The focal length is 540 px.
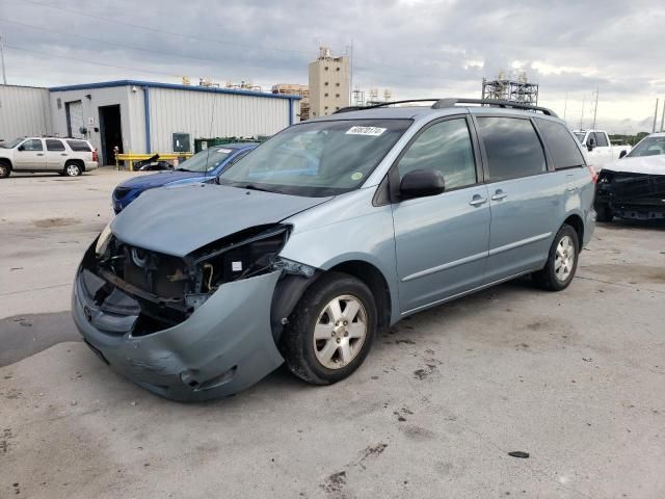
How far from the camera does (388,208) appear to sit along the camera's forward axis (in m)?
3.65

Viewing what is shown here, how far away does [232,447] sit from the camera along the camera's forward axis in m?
2.84

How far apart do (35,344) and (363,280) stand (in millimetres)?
2575

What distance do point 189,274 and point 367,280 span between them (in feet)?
3.98

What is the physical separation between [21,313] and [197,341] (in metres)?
2.86

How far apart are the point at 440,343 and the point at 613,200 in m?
7.06

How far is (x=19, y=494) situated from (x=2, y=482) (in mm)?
147

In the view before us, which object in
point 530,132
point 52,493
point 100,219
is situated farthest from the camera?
point 100,219

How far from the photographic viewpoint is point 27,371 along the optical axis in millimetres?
3695

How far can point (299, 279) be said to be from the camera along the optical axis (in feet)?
10.3

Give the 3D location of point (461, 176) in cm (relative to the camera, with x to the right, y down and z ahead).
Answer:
(102, -58, 428)

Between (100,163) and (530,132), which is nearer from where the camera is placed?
(530,132)

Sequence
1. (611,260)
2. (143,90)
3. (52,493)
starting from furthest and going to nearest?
(143,90) → (611,260) → (52,493)

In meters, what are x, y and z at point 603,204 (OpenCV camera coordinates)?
(5.03, -0.84, 10.09)

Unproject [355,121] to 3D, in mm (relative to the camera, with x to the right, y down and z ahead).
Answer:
(188, -1031, 4363)

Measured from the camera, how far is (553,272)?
5434mm

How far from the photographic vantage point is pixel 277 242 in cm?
314

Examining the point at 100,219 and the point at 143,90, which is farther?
the point at 143,90

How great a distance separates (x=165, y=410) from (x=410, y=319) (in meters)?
2.28

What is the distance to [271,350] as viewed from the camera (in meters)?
3.11

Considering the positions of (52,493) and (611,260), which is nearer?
(52,493)

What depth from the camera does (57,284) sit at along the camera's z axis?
577 cm

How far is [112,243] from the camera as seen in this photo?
12.2 feet
